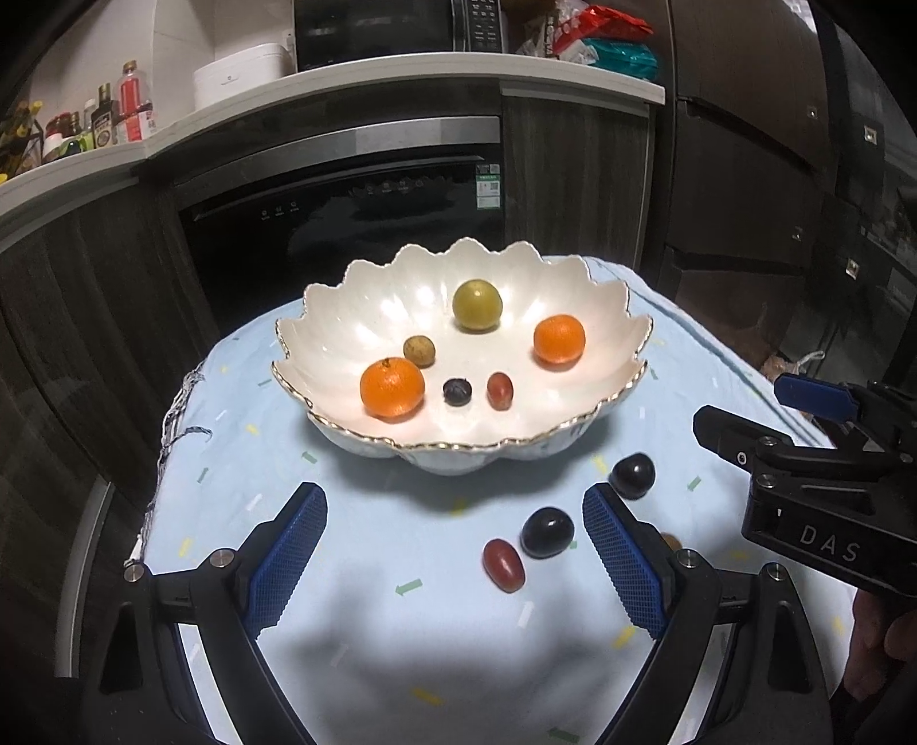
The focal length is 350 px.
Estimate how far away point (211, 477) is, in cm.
21.5
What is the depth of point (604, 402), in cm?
17.8
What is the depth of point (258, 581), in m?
0.06
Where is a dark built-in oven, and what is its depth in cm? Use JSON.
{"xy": [278, 220], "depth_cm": 49.5}
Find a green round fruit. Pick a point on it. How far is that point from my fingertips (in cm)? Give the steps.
Where the fingertips would meet: pixel (453, 481), depth ≈ 13.1 cm
Green round fruit: pixel (475, 301), depth ≈ 30.8 cm
Ahead = object depth - fingertip depth = 30.8 - 13.1 = 17.7 cm
Right of the fingertips ≈ 2.0 cm
Down from the fingertips ≈ -11.4 cm
Distance = sqrt(ahead^2 + right^2 + down^2) = sqrt(17.7^2 + 2.0^2 + (-11.4)^2) = 21.1 cm
